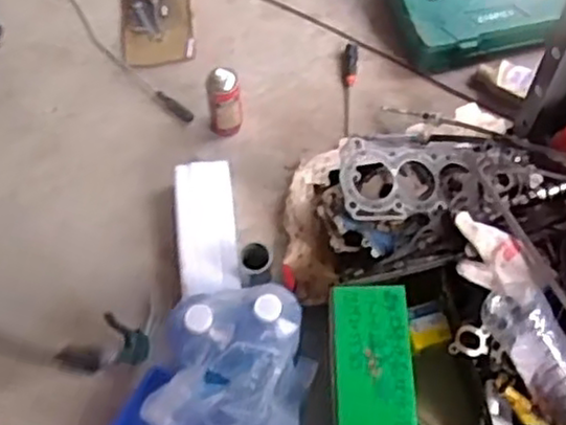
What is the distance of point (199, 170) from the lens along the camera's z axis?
1.383 metres

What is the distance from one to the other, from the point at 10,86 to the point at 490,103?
994mm

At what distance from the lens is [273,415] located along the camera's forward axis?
1.092 m

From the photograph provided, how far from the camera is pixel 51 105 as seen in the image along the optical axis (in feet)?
4.956

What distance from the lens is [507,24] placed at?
1.520 m

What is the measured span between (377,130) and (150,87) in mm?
479

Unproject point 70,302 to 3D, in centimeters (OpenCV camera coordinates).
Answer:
(-36.6, 15.0, 133.6)

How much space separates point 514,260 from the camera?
3.889ft

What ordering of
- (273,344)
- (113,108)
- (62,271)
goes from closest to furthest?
(273,344), (62,271), (113,108)

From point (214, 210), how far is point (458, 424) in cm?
55.0

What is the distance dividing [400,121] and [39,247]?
721 millimetres

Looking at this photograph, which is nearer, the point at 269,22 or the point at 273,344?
the point at 273,344

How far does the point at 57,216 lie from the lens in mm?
1417

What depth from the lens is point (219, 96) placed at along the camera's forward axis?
4.469 feet

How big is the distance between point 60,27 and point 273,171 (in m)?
0.589

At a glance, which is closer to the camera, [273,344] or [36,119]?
[273,344]

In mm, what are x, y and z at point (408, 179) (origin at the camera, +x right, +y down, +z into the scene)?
(219, -58, 1260)

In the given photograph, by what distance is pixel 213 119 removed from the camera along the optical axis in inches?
56.62

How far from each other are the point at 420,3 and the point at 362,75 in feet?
0.654

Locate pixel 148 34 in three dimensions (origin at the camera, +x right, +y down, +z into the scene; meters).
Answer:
(-0.290, -0.387, 1.572)

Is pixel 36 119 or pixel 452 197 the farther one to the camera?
pixel 36 119

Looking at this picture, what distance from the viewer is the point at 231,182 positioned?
141.2cm

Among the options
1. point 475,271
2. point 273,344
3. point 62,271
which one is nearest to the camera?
point 273,344
